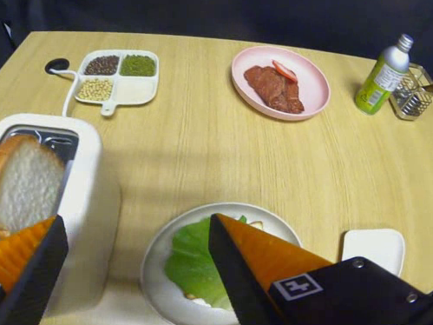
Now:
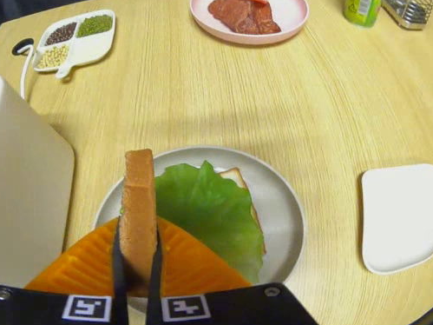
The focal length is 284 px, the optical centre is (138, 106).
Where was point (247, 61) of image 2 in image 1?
[273, 132]
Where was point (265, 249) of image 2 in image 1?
hidden
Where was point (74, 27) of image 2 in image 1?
[116, 61]
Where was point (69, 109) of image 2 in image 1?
[112, 146]
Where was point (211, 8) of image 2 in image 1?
[247, 75]
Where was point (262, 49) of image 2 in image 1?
[285, 124]
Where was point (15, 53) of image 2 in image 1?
[48, 71]
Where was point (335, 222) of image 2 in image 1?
hidden
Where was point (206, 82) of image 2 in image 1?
[238, 145]
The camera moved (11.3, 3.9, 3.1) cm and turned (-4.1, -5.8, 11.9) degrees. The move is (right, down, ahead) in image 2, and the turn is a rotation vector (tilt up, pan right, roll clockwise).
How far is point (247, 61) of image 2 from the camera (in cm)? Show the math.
Same point in image 1: (273, 132)
Lens distortion: too large to triangulate
Depth ≈ 38.2 cm
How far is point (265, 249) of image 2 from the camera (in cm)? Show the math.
Same point in image 1: hidden, so can't triangulate
Depth ≈ 21.2 cm
